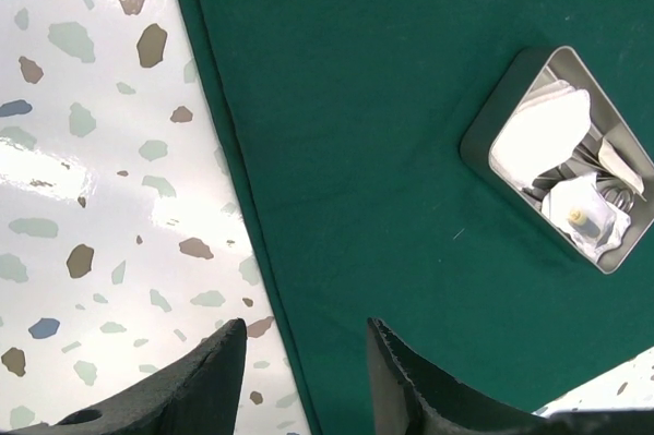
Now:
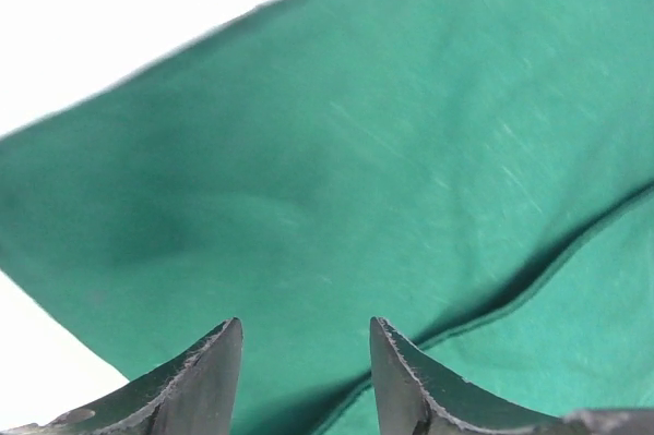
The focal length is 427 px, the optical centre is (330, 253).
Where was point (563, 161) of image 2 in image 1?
out of view
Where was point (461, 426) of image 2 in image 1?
on the gripper
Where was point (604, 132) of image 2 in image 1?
out of view
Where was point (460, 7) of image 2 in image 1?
out of view
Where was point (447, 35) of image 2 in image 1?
out of view
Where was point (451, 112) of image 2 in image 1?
out of view
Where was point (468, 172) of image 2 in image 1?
out of view
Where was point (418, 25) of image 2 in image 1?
out of view
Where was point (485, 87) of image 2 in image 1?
out of view
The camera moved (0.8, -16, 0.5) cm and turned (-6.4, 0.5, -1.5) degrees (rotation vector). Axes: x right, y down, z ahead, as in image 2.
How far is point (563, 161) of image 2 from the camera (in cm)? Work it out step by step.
Match in image 1: out of view, so can't triangulate
Estimated depth ≈ 23.2 cm
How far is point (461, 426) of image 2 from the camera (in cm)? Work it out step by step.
Match in image 1: it moves with the camera, so can't triangulate
Estimated depth ≈ 6.0 cm
